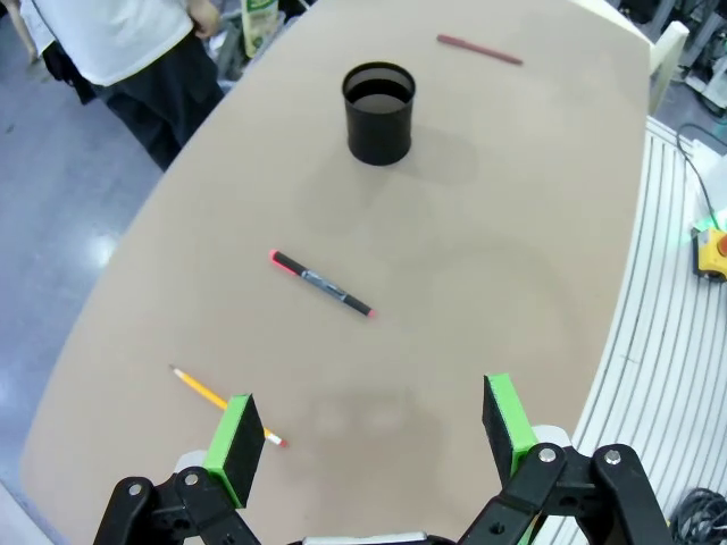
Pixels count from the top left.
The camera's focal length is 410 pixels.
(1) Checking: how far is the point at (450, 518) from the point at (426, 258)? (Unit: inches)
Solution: Best guess: 11.3 in.
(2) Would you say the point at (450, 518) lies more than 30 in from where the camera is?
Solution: No.
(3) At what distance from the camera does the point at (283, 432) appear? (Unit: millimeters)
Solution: Maybe 411 mm.
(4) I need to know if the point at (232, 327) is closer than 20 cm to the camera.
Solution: No.
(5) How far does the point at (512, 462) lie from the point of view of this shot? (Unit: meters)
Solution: Its depth is about 0.109 m.
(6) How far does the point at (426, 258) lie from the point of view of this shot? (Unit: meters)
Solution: 0.463 m from the camera.
